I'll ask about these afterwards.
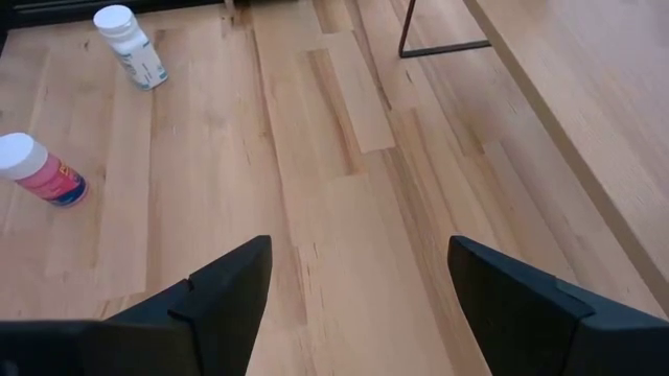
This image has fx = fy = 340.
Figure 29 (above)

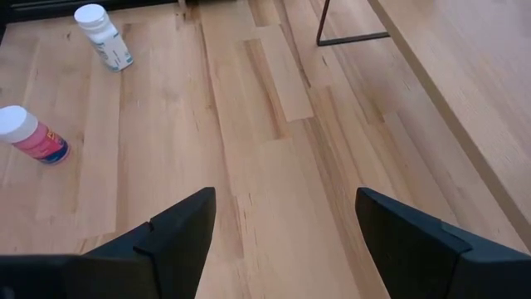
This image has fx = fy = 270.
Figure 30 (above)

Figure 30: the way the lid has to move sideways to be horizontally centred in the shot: right.
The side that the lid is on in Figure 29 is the left.
